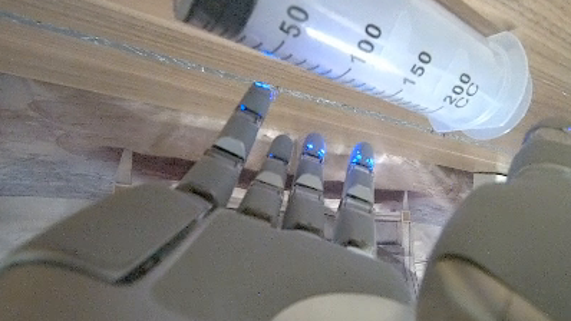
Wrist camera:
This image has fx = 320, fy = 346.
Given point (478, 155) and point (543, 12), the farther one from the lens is point (478, 155).
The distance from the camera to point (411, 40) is 12.2 centimeters.
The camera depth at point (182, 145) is 55.1 centimeters.
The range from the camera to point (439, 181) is 78.5 centimeters.
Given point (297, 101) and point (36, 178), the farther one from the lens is point (36, 178).
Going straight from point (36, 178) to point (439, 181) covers 79.6 centimeters.
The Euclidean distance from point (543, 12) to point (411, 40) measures 8.1 centimeters.
